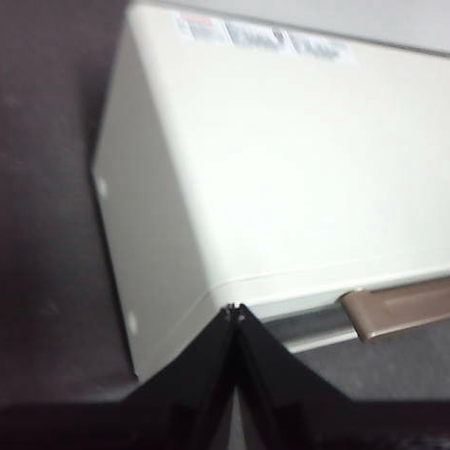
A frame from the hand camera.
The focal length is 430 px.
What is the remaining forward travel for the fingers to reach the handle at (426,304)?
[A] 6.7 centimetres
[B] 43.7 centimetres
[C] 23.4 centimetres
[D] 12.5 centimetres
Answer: [D] 12.5 centimetres
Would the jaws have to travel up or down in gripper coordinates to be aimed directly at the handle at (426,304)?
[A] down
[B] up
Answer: [A] down
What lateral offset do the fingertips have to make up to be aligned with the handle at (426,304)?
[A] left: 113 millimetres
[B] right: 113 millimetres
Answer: [B] right: 113 millimetres
